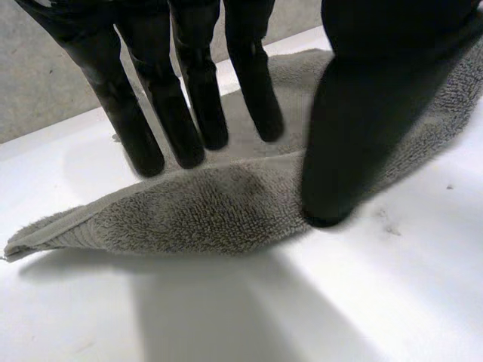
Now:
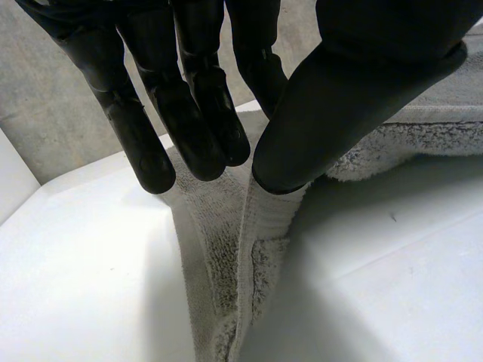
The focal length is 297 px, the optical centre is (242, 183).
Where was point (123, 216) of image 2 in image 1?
out of view
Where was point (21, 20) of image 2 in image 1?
out of view
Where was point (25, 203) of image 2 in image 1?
out of view
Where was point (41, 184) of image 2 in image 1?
out of view
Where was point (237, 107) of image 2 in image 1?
hidden
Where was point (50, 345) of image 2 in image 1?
out of view
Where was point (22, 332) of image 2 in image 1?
out of view
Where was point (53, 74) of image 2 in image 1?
out of view
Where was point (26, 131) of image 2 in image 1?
out of view
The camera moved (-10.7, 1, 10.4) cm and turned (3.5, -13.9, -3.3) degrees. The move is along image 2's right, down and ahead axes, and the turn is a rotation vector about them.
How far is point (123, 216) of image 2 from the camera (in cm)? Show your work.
Match in image 1: out of view, so can't triangulate
Depth ≈ 31.0 cm
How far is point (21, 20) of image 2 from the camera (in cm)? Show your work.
Match in image 1: out of view, so can't triangulate
Depth ≈ 50.6 cm
